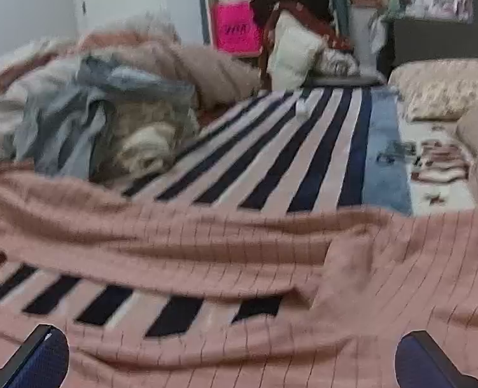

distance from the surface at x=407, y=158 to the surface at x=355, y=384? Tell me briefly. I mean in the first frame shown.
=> Roughly 0.495 m in a straight line.
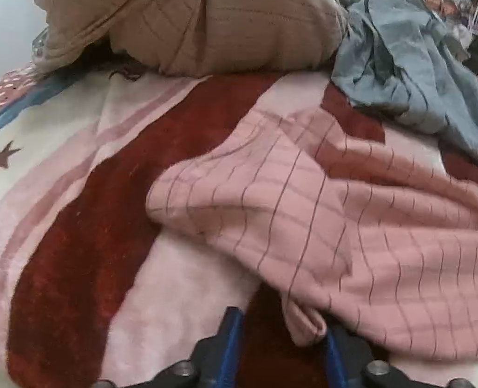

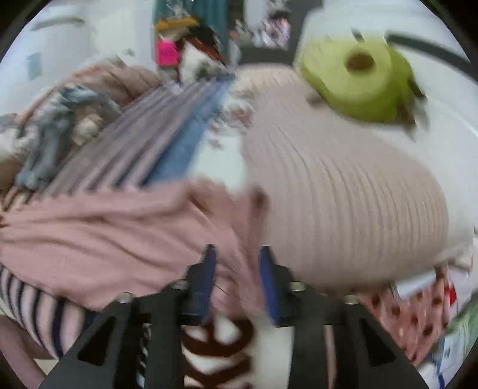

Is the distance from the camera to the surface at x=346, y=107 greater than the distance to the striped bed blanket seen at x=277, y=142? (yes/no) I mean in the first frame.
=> yes
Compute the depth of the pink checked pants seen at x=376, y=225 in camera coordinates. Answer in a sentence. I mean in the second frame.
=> Its depth is about 0.138 m.
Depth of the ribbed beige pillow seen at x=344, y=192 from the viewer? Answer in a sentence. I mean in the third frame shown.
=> I'd estimate 0.159 m.
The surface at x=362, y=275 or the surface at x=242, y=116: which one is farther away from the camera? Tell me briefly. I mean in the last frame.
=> The surface at x=242, y=116.
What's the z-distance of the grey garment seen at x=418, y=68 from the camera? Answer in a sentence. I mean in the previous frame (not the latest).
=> I'd estimate 0.291 m.
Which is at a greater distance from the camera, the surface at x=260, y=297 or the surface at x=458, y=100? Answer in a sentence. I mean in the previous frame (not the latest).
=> The surface at x=458, y=100 is the more distant one.
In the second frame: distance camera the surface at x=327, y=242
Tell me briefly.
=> About 0.110 m.
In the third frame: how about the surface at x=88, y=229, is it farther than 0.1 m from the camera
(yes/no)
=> yes
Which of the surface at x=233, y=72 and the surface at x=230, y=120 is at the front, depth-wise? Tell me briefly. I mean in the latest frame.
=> The surface at x=230, y=120, it seems.
